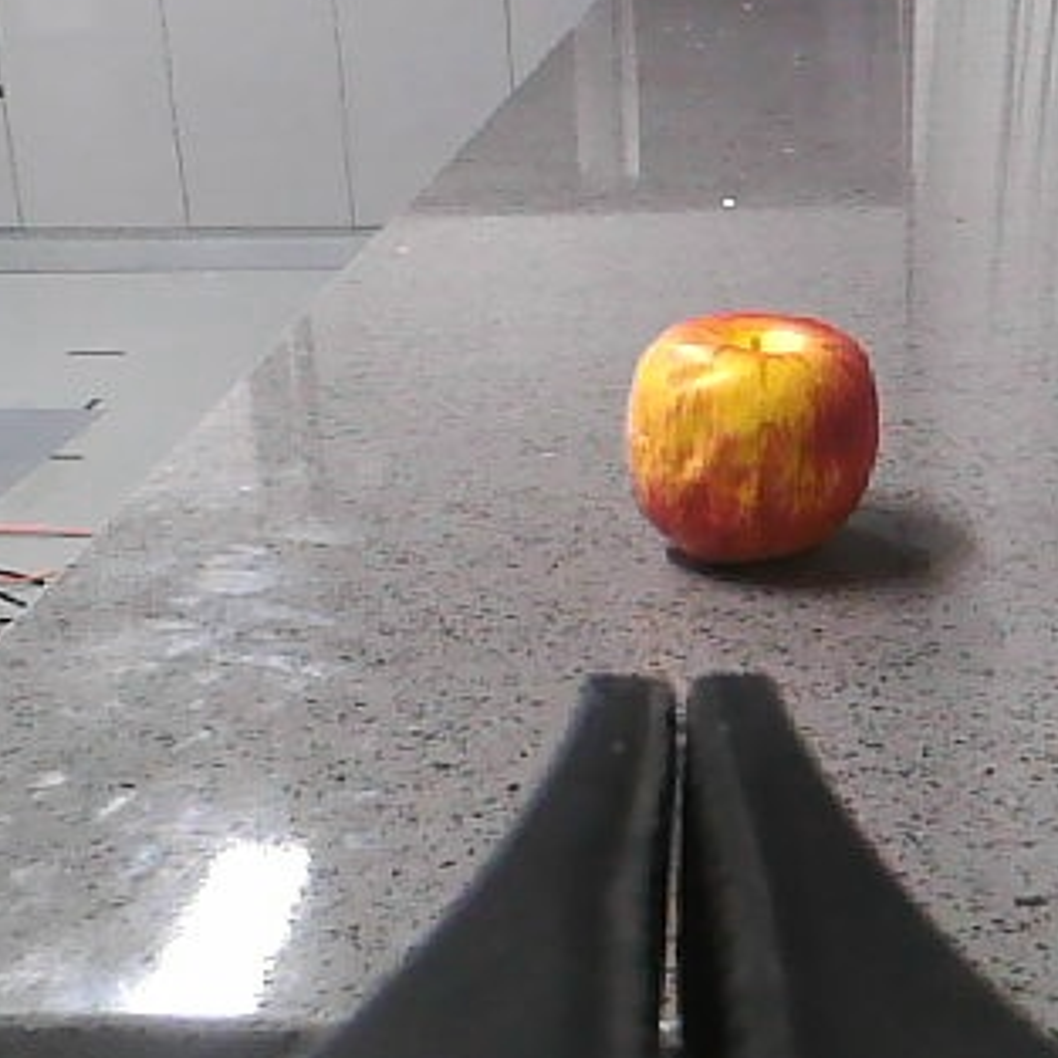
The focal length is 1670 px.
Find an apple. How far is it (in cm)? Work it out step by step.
Location: (755, 437)
Edge pixels: (627, 437), (880, 437)
Apparent size = 880 - 627 = 253 px
Real size: about 6.9 cm
Depth = focal length * real size / apparent size = 1670 * 6.9 / 253 = 45.5 cm
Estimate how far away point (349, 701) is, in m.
0.40
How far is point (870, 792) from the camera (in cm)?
35.8
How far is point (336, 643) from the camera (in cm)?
43.0
